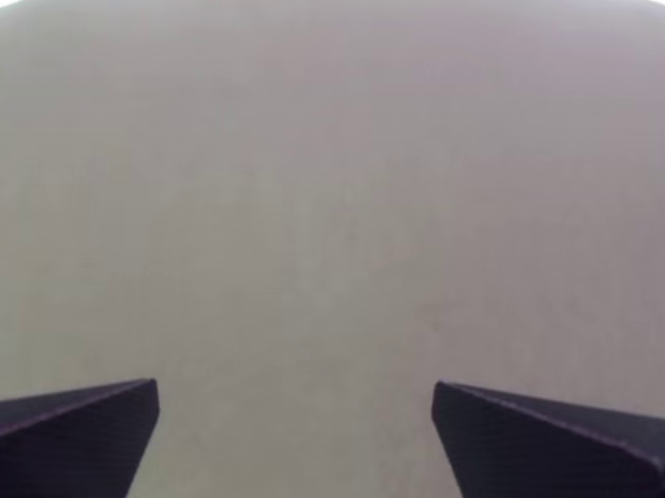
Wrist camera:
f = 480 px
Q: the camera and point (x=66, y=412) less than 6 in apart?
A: Yes.
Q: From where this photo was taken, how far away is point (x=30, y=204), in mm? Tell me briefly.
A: Point (x=30, y=204) lies at roughly 223 mm from the camera.
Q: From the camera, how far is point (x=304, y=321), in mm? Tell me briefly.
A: The depth of point (x=304, y=321) is 230 mm.
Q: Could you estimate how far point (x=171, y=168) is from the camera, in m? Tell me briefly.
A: The estimated depth of point (x=171, y=168) from the camera is 0.248 m.
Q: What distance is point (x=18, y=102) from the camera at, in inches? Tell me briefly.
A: Point (x=18, y=102) appears at a camera distance of 9.7 in.
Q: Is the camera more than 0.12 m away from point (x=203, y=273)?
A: Yes.
